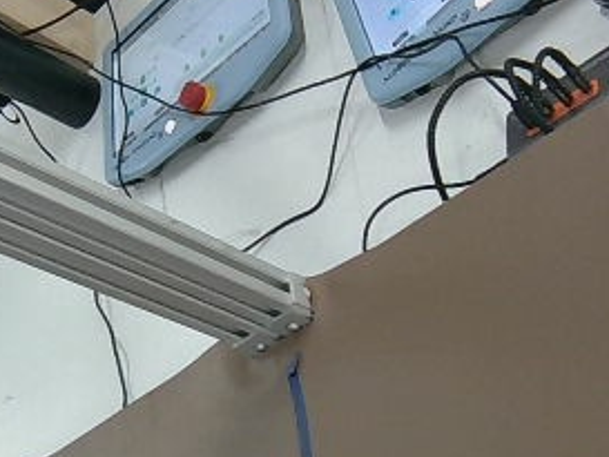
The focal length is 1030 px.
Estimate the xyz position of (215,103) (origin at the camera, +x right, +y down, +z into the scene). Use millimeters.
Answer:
(-93, -128, 1079)

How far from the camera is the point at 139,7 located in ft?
4.284

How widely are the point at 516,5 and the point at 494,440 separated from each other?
0.362m

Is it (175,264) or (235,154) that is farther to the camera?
(235,154)

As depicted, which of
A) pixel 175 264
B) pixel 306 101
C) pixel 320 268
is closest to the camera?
pixel 175 264

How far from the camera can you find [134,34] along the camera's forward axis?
1.274 metres

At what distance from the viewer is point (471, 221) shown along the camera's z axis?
0.655 m

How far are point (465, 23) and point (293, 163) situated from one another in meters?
0.230

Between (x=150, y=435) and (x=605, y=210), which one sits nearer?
(x=605, y=210)

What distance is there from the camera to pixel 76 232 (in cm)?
59.7

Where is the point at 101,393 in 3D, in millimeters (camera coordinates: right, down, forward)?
(-222, 180, 1109)

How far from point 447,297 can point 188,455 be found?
0.261 meters

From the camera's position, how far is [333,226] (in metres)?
0.919

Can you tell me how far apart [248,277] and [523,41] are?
31.2cm

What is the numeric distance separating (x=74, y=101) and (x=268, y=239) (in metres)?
0.417

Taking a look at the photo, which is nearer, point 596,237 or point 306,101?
point 596,237

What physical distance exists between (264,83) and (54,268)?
0.470 m

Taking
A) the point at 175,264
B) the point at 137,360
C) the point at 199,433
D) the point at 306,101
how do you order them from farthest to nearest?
the point at 137,360
the point at 306,101
the point at 199,433
the point at 175,264

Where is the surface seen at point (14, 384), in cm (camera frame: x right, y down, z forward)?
(-36.2, 19.4, 126.4)

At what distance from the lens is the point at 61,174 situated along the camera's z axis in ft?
1.872

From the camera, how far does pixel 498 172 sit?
65.2 cm

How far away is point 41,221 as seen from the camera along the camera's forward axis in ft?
1.916

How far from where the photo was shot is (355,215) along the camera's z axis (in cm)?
90.1
